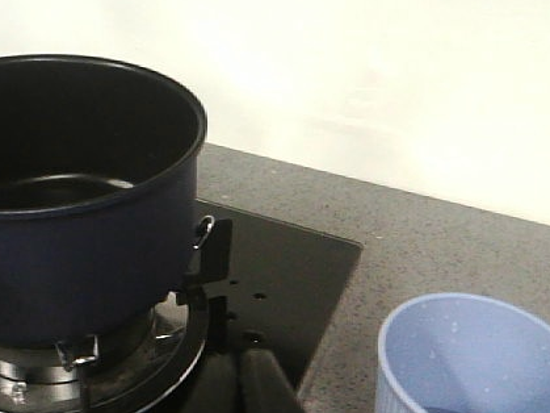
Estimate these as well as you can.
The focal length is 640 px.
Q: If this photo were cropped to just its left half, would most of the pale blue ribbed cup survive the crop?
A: No.
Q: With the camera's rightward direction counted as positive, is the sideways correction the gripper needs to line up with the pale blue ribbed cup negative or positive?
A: Positive.
